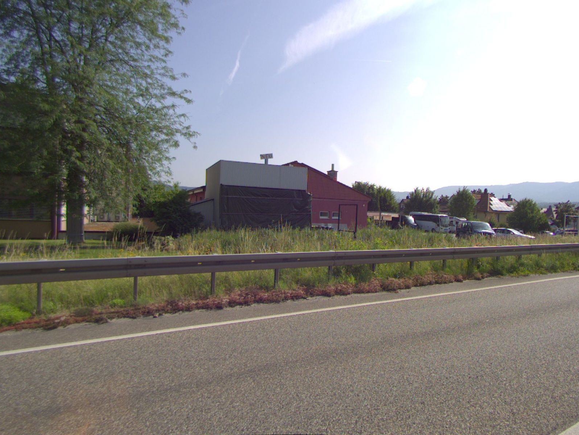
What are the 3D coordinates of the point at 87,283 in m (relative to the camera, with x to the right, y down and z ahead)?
(-3.60, 1.12, 6.36)

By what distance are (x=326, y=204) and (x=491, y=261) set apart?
21.8 metres

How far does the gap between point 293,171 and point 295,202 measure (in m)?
2.01

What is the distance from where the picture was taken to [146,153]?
18.7 meters

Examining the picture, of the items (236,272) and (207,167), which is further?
(207,167)

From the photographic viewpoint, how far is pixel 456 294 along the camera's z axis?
289 inches

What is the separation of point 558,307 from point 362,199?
27706mm

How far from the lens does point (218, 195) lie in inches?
892

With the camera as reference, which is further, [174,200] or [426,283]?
[174,200]

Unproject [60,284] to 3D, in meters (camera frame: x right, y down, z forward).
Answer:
(-3.93, 1.10, 6.16)

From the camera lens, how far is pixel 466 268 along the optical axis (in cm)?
1020

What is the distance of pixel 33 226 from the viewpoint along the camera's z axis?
2548cm

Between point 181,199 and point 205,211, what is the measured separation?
6.31 ft

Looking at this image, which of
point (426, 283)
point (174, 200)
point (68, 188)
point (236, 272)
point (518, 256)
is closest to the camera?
point (236, 272)

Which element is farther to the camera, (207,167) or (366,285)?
(207,167)

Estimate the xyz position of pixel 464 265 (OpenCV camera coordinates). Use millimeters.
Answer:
(5057, 1320, 10243)

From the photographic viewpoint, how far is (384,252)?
837 centimetres

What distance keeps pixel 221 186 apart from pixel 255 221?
304 centimetres

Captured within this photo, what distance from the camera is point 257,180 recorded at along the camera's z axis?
23534 millimetres

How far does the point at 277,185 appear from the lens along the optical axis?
24117 millimetres

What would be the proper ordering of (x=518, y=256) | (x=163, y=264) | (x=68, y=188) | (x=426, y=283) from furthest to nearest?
(x=68, y=188)
(x=518, y=256)
(x=426, y=283)
(x=163, y=264)

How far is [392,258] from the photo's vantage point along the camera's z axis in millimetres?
8442

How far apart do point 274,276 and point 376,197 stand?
55077mm
